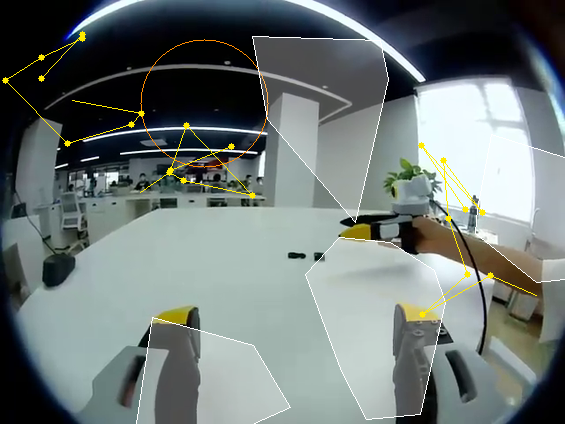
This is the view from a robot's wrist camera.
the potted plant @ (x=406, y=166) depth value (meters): 0.9
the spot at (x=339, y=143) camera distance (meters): 3.4
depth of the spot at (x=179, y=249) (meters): 0.3
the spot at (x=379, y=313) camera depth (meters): 0.2
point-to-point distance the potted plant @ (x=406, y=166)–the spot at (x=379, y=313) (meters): 1.1
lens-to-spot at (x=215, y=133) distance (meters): 4.6
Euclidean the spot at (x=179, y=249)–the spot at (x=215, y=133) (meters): 5.3
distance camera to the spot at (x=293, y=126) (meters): 2.9
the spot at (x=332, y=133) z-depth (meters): 3.6
